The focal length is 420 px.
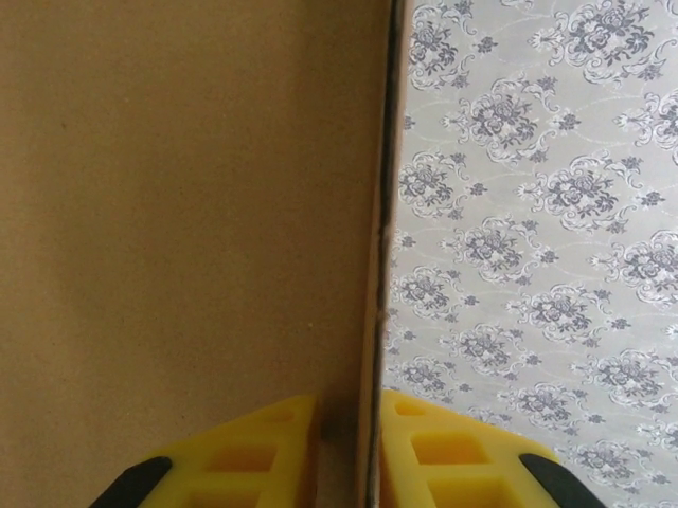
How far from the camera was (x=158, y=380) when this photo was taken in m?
0.118

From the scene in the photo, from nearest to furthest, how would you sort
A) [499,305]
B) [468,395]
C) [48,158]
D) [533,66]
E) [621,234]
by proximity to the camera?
[48,158] → [533,66] → [621,234] → [499,305] → [468,395]

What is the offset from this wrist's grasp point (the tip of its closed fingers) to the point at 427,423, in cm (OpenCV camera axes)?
(1.5, -0.5, -1.9)

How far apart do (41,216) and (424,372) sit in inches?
17.10

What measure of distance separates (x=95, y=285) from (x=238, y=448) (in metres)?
0.074

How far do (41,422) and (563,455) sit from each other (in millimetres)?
495

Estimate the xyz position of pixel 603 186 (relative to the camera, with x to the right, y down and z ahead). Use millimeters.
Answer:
(209, -54, 326)

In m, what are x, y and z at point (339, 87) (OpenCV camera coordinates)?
(0.000, -0.037, 0.090)

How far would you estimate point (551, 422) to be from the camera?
43.9 cm

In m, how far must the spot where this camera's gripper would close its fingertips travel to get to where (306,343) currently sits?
0.019

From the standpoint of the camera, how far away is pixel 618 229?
1.098 ft

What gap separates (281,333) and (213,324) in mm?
20

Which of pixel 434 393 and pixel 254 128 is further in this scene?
pixel 434 393

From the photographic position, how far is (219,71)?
9.8 centimetres

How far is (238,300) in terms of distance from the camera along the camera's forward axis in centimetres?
10.8

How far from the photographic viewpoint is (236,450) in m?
0.072

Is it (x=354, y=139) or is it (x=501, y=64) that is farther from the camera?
(x=501, y=64)

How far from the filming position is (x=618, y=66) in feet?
0.954

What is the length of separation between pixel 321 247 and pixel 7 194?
95 millimetres

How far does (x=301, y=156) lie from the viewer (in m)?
0.096

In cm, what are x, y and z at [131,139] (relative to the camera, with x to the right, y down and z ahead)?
(-5.4, -3.0, 10.7)

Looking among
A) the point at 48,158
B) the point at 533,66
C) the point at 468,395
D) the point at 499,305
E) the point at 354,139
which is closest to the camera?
the point at 354,139

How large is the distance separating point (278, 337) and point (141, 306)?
42 millimetres

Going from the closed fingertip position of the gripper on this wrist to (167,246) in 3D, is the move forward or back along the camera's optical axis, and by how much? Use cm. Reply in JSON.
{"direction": "forward", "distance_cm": 1.8}

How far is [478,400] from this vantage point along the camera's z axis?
1.531 ft

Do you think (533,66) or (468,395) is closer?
(533,66)

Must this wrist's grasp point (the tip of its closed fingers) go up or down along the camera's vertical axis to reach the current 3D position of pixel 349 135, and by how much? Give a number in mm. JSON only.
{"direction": "up", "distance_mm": 62}
